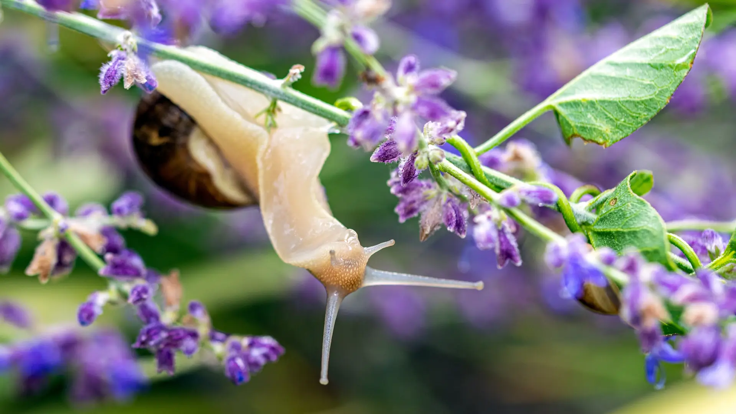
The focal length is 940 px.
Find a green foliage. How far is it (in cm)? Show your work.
Pixel: (630, 82)
Edge pixels: (562, 134), (709, 19)
Apparent size = sqrt((709 - 562)^2 + (134 - 19)^2) = 187 px
Physical size: about 1.9 cm
Distance = focal length * physical size / apparent size = 940 * 1.9 / 187 = 9.6 cm
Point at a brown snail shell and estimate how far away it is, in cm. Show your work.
Pixel: (184, 156)
Edge pixels: (137, 109), (244, 206)
Apparent size = sqrt((244 - 137)^2 + (206 - 109)^2) = 144 px
Physical size: about 1.8 cm
Distance = focal length * physical size / apparent size = 940 * 1.8 / 144 = 11.8 cm
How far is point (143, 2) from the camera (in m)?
0.096
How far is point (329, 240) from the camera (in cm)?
10.6
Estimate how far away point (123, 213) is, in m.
0.111
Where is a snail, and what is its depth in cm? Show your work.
Pixel: (259, 173)
Edge pixels: (153, 70), (480, 288)
Apparent size = sqrt((480 - 153)^2 + (288 - 70)^2) = 393 px
Physical size: about 4.7 cm
Distance = focal length * physical size / apparent size = 940 * 4.7 / 393 = 11.2 cm
